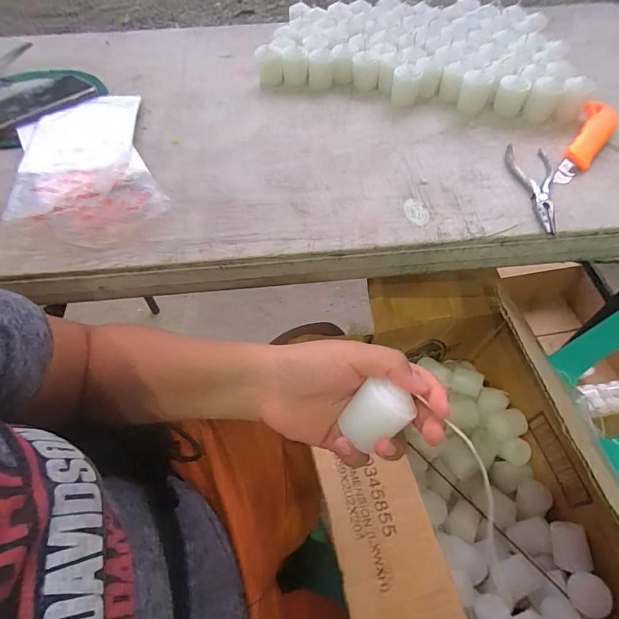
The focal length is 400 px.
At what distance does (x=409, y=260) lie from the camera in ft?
1.380

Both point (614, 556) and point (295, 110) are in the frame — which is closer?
point (614, 556)

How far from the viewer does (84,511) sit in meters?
0.234

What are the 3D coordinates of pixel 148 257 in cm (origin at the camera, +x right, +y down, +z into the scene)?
(-16.0, -5.1, 39.2)

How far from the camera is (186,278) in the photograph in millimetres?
403

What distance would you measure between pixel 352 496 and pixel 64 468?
236 mm

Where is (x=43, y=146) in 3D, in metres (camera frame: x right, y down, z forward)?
(-0.309, -0.189, 0.462)

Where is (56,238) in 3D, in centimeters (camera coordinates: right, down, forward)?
(-25.3, -7.1, 39.7)

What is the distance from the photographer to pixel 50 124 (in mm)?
502

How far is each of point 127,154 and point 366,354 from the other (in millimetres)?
383

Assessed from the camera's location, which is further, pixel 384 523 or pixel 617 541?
pixel 617 541

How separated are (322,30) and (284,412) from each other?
595 mm

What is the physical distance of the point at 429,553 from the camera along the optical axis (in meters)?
0.349

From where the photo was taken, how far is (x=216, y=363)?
293 millimetres

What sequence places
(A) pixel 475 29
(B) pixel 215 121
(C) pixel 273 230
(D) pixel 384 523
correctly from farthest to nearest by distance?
(A) pixel 475 29, (B) pixel 215 121, (C) pixel 273 230, (D) pixel 384 523

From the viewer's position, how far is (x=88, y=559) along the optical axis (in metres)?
0.223

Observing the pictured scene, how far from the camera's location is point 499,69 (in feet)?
1.747

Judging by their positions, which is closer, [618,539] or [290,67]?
[618,539]

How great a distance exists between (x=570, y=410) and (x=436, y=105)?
43.4 cm

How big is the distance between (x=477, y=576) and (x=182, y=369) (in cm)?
42.0

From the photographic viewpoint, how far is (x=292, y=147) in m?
0.486

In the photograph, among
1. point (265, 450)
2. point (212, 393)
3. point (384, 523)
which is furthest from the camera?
point (265, 450)

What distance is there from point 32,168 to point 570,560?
0.744 metres
